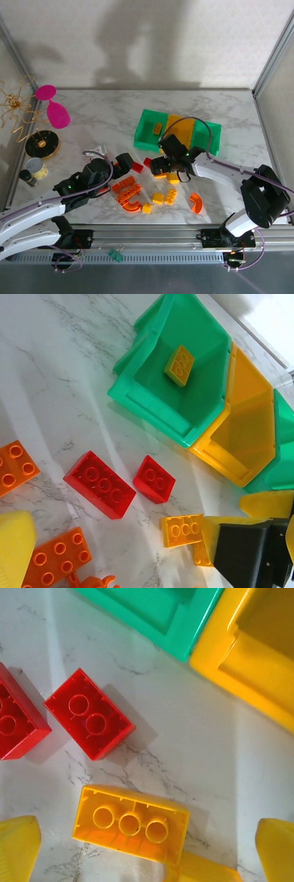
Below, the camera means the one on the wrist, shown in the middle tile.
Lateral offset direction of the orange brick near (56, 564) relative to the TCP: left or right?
Left.
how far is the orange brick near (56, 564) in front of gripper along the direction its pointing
Roughly 5.7 cm.
